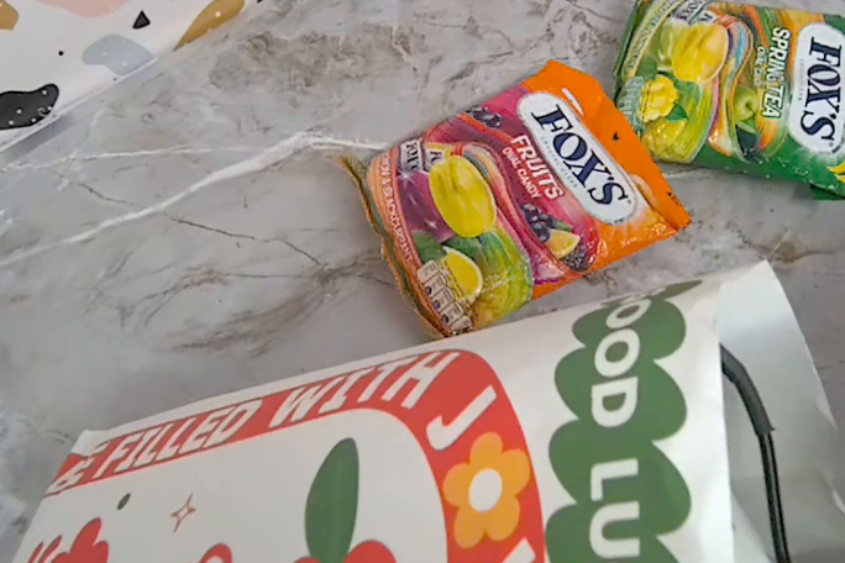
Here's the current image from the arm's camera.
(1) To grab the green-yellow packet located at x=735, y=77 from the side while staying clear of the orange packet located at x=521, y=195, approach from its right or left side, camera's view?
Solution: right
(2) The green-yellow packet located at x=735, y=77 would linger in the frame longest under a pan in which direction, left or right?
Solution: right
